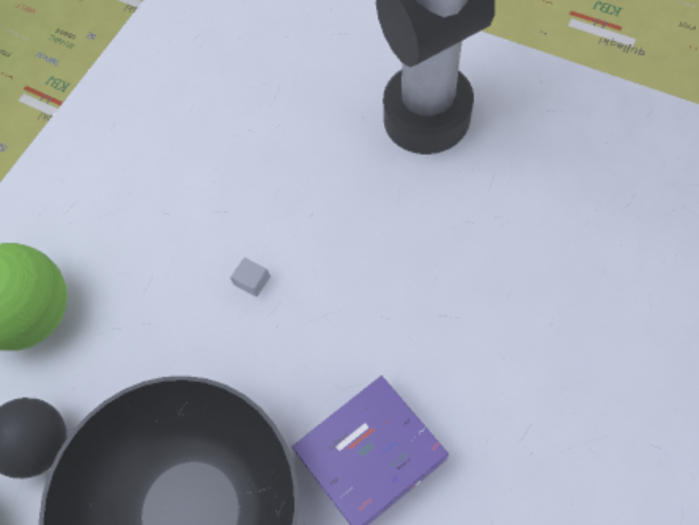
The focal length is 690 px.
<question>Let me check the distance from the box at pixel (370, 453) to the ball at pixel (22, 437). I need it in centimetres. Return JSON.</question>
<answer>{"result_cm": 23.5}</answer>
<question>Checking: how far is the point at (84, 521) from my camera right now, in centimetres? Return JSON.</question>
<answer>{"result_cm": 45.1}</answer>
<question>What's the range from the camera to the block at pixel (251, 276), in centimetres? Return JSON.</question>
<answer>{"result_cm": 53.3}</answer>
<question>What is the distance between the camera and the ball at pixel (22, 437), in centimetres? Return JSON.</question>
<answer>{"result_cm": 45.1}</answer>
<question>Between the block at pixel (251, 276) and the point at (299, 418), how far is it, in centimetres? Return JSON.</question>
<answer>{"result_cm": 11.5}</answer>
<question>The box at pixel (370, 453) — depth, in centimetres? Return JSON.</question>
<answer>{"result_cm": 46.0}</answer>
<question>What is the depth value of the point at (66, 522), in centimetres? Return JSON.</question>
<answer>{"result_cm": 44.0}</answer>
